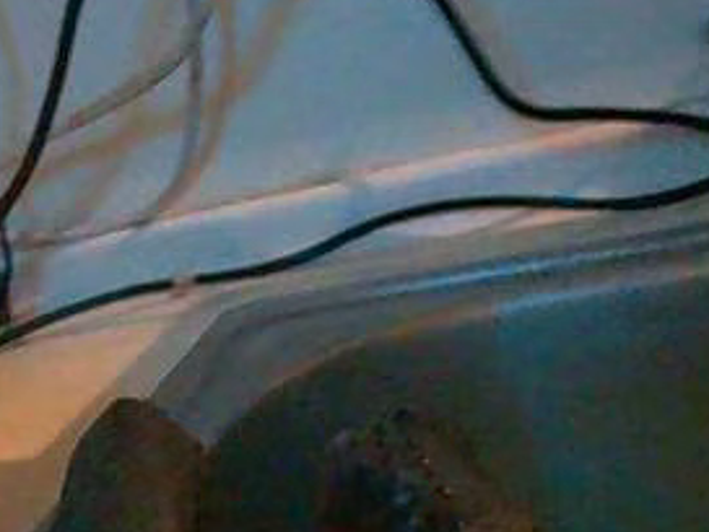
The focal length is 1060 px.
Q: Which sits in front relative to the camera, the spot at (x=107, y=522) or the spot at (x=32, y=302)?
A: the spot at (x=107, y=522)
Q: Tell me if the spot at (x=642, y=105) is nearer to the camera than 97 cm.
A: yes
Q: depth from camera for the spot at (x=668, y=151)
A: about 46.5 cm
